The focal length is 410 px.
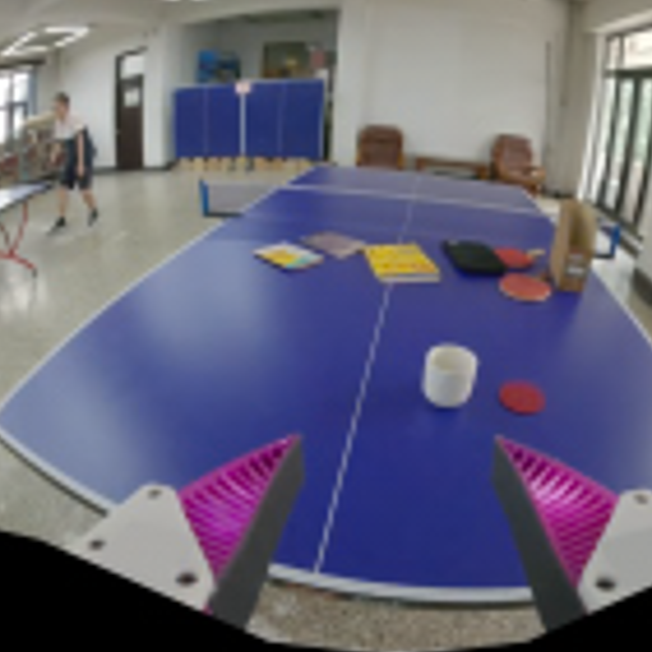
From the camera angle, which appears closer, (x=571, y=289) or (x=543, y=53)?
(x=571, y=289)

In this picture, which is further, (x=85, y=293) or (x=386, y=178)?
(x=85, y=293)

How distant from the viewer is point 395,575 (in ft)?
1.402

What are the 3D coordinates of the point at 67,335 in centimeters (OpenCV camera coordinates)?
(-179.5, 10.7, 232.8)

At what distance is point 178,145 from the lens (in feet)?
22.268

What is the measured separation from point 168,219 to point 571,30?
22.492ft

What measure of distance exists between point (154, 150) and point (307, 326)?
7.717 metres

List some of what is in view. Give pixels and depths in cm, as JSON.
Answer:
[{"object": "white cup", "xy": [450, 372], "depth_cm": 66.1}]

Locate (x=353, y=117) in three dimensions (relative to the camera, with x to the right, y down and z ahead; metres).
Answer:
(0.345, -3.310, 5.870)

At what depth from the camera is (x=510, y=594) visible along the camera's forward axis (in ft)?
1.237

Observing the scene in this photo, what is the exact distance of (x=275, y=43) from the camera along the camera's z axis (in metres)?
7.518

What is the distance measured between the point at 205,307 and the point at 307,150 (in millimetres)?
6092

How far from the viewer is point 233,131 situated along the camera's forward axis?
6471mm

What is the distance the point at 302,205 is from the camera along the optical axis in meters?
1.876

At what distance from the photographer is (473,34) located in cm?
494.1

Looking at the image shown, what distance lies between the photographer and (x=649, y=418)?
0.593 meters

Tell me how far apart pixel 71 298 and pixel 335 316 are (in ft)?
9.044

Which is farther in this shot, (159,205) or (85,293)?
(159,205)
